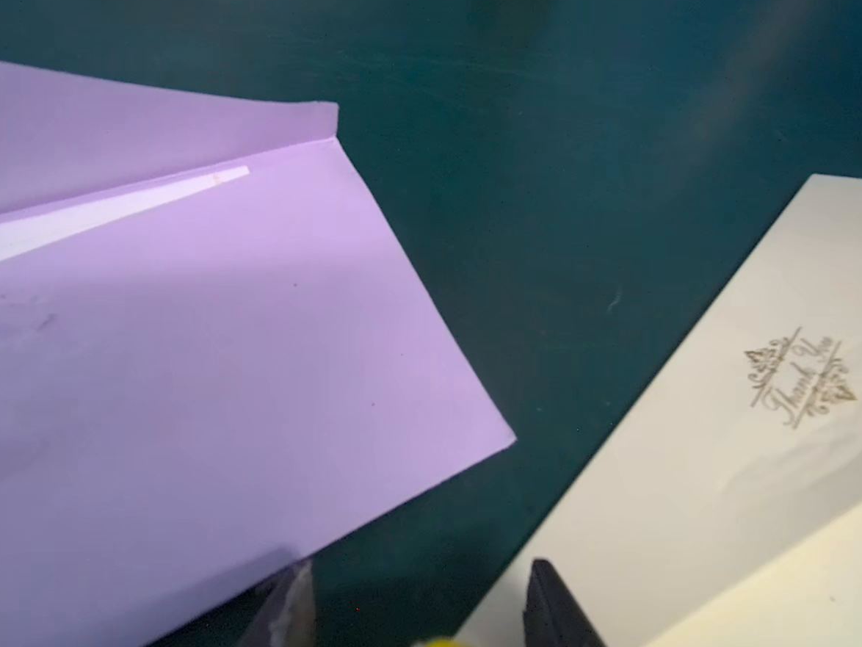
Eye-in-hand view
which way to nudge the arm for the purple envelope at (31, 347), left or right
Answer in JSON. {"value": "left"}
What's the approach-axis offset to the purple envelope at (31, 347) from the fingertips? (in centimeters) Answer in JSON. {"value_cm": 3.1}
